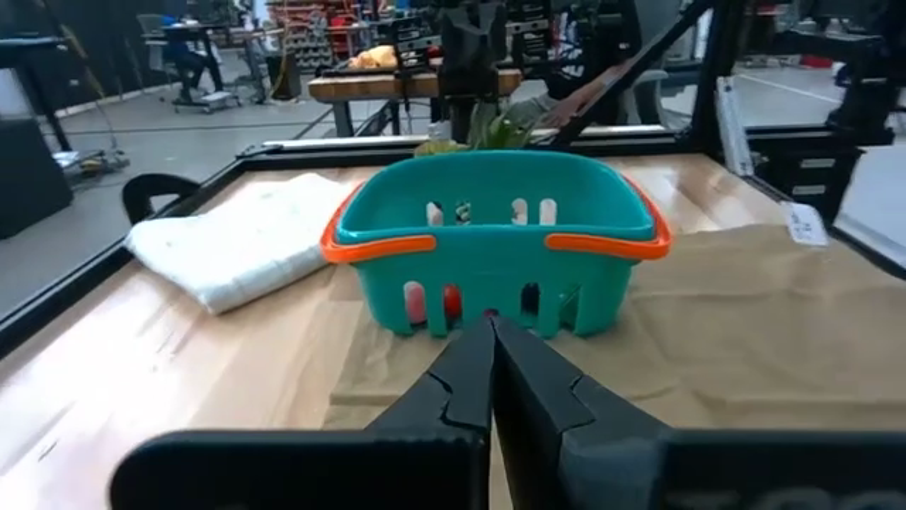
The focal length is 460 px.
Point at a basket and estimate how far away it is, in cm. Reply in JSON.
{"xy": [558, 259], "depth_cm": 28.2}
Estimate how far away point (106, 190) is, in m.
3.125
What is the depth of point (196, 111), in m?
4.847
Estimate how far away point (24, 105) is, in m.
3.059
